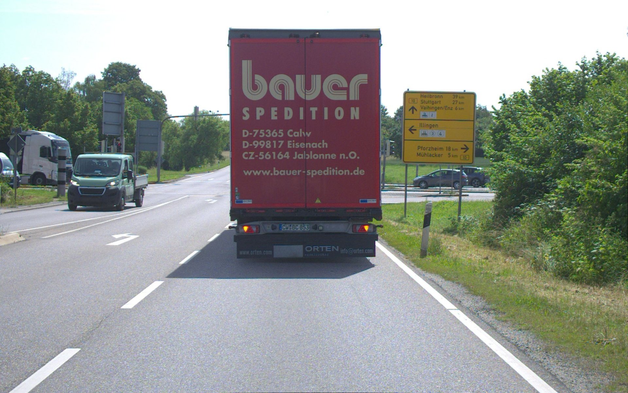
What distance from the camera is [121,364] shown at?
29.1 ft

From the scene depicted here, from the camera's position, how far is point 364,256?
1865 centimetres

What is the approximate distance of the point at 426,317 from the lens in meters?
12.0

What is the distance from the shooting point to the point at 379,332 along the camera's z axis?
1080cm

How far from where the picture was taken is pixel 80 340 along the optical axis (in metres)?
10.1

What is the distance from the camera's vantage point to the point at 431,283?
51.2ft

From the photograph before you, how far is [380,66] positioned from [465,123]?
20.8 meters

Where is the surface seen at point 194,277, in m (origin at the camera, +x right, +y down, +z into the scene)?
(-1.72, 1.23, 16.39)

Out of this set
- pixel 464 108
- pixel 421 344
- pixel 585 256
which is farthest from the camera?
pixel 464 108

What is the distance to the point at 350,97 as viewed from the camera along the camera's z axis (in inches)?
728

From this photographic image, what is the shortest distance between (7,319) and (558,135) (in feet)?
67.0

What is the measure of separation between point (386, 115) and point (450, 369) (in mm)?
10086

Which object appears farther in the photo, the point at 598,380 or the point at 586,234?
the point at 586,234

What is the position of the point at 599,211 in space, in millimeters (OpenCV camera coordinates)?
(5115, 330, 19975)

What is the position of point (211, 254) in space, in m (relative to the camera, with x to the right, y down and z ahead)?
(-1.85, 1.14, 20.61)

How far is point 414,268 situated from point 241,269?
2.79 meters

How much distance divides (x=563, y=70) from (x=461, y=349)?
25.8m

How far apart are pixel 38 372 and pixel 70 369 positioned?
0.81 feet

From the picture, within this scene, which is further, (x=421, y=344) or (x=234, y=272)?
(x=234, y=272)

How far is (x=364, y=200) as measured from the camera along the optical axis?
18.5 m

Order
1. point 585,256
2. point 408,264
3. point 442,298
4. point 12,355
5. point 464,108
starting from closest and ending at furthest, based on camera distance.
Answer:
point 12,355
point 442,298
point 408,264
point 585,256
point 464,108

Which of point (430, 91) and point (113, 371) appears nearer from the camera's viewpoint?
point (113, 371)

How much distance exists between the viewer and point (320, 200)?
1854 cm
